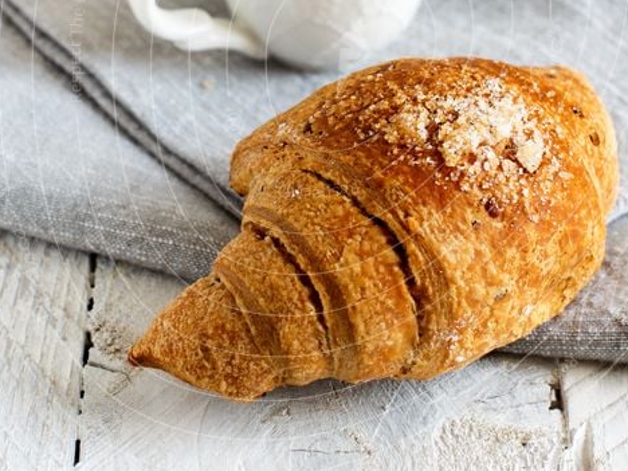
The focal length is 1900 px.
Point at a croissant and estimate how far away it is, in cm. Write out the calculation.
Pixel: (400, 230)
Edges: (134, 362), (609, 121)
Size in the image = √((609 - 134)² + (362 - 121)²) = 533 px
Actual size ≈ 13.0 cm
Depth = focal length · actual size / size in the image = 1900 · 13.0 / 533 = 46.3 cm
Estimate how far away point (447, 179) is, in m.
0.461
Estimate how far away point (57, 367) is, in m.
0.486
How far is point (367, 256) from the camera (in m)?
0.454
